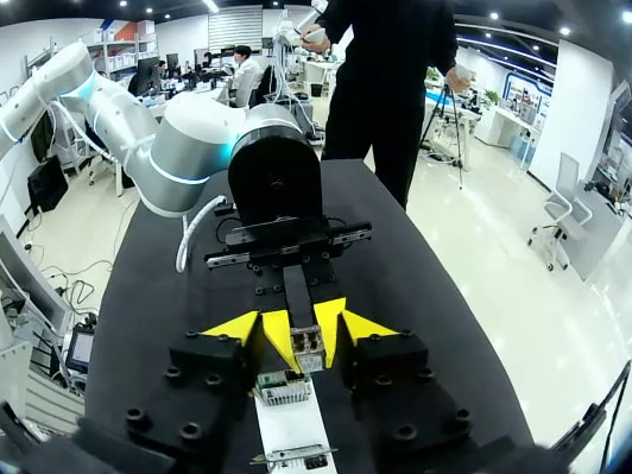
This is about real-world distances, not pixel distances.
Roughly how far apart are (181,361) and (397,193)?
106.8cm

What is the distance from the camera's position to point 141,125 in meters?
0.300

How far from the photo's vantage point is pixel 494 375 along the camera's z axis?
28.2 cm

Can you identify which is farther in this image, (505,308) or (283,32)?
(283,32)

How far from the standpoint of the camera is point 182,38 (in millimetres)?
3841

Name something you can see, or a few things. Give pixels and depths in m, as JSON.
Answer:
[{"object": "module", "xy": [307, 348], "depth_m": 0.110}]

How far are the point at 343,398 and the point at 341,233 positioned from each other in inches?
9.31

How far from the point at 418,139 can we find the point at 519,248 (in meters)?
1.620

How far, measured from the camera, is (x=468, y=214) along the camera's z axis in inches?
76.38

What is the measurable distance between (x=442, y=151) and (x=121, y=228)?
3.608 meters

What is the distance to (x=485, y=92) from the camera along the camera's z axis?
3.471 meters

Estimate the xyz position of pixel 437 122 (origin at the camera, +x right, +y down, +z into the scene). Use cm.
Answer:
(182.8, -166.7, 314.2)

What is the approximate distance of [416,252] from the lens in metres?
0.480

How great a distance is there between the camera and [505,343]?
1061 millimetres

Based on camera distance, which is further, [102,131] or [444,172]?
[444,172]

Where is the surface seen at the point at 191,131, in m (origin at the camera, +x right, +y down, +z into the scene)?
(-0.149, -0.126, 0.256)

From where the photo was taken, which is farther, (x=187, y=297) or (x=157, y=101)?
(x=157, y=101)

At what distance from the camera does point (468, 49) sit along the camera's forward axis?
13.979 ft
